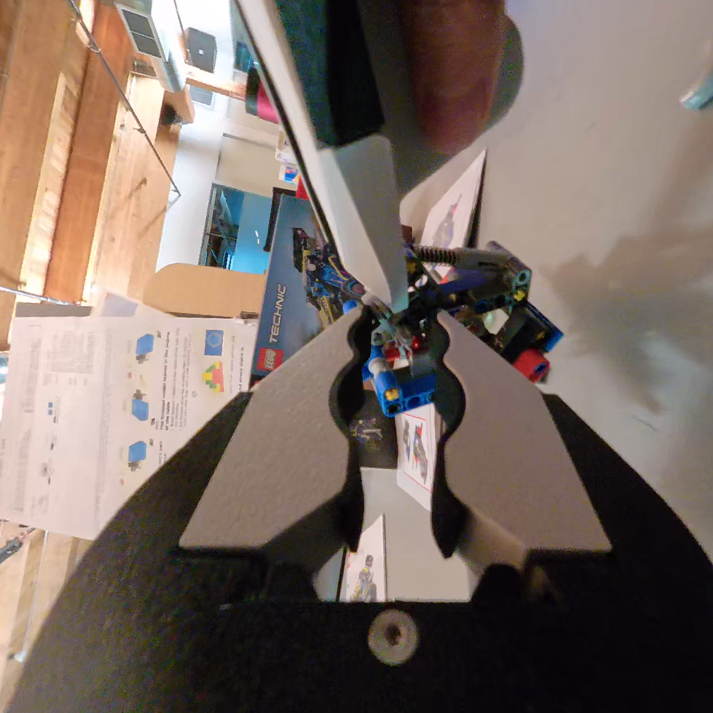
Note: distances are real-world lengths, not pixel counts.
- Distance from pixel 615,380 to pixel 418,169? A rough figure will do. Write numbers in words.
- Four inches.
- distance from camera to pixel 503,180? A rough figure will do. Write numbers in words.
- Ten inches.
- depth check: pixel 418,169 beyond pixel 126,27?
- No.
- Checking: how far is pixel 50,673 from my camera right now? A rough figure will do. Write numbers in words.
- Two inches.
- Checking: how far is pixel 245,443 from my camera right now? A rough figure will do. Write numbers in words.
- Three inches.
